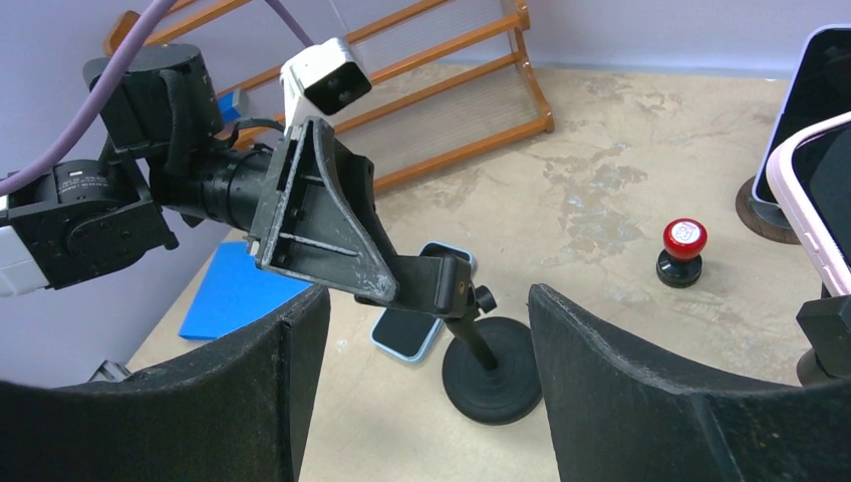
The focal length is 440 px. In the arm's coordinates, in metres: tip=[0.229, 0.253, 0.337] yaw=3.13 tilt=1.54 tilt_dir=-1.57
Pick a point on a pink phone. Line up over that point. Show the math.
Pink phone: at (808, 168)
Spot straight below the gripper: (557, 465)
Offset right in the image: about 0.129 m
Offset up in the image: about 0.028 m
Image right, in the arm's axes = (cos(yaw), sin(yaw)) = (cos(3.13), sin(3.13)) = (-1.000, 0.012)
Image up, in the arm's axes = (-sin(yaw), cos(yaw)) = (-0.012, -1.000)
Move = offset right * image right + offset up * image up = 0.129 * (-1.000, 0.012) + 0.028 * (-0.012, -1.000) = (-0.129, -0.026) m
New position = tip + move = (0.229, 0.253) + (-0.129, -0.026) = (0.100, 0.227) m
Distance to move = sqrt((-0.129)^2 + (-0.026)^2) = 0.132 m
Lined up already (within 0.02 m)? 0.132 >= 0.02, so no
